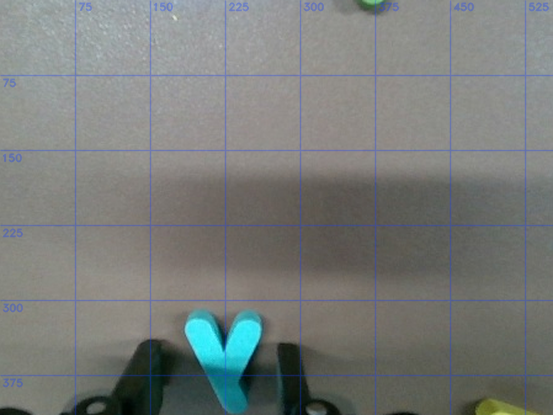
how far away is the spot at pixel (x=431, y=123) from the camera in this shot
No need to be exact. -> 14 cm
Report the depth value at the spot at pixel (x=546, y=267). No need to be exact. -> 15 cm
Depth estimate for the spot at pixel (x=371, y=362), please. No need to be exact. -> 16 cm
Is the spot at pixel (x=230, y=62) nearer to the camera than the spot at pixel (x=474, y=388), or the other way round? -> the spot at pixel (x=230, y=62)
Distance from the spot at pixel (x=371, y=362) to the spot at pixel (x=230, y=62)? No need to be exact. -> 11 cm
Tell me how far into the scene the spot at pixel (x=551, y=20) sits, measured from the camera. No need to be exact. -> 14 cm
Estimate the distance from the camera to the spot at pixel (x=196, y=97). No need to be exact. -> 14 cm
